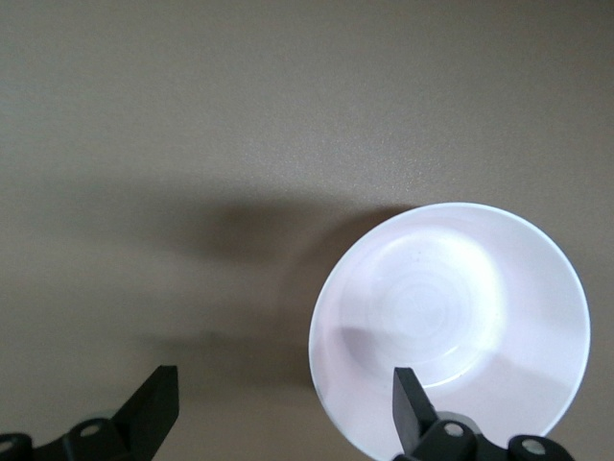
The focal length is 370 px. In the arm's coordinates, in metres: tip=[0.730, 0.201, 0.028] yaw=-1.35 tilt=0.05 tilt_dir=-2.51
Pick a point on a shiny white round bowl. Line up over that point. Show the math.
Shiny white round bowl: pixel (455, 292)
Spot straight below the gripper: (289, 346)
Error right in the picture ≈ 0.087 m
Error up in the picture ≈ 0.027 m
Picture right, in the arm's axes = (cos(yaw), sin(yaw)) = (cos(-1.35), sin(-1.35)) = (0.219, -0.976)
Picture up, in the arm's axes = (-sin(yaw), cos(yaw)) = (0.976, 0.219)
Move = error right × picture right + error up × picture up = 0.087 × (0.219, -0.976) + 0.027 × (0.976, 0.219) = (0.045, -0.079) m
Target = tip + move = (0.730, 0.201) + (0.045, -0.079) = (0.775, 0.122) m
Length of the move = √(0.045² + (-0.079)²) = 0.091 m
Lined up already (within 0.02 m)? 0.091 ≥ 0.02, so no
